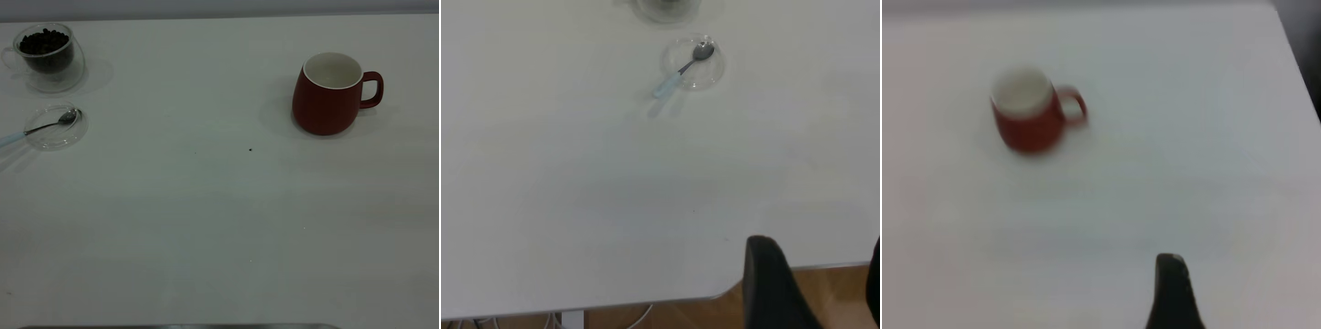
The estimated distance from the wooden floor @ 702,315 to the spoon @ 680,68 is 954 mm.
Comparing the point at 788,96 with the wooden floor @ 702,315, the nearer to the camera is the point at 788,96.
From the lens, the spoon @ 680,68 is about 570 mm away.
The point at 610,156 has a depth from the camera of 509 mm.
Measured from the camera, the point at 545,70 is 560 mm away.
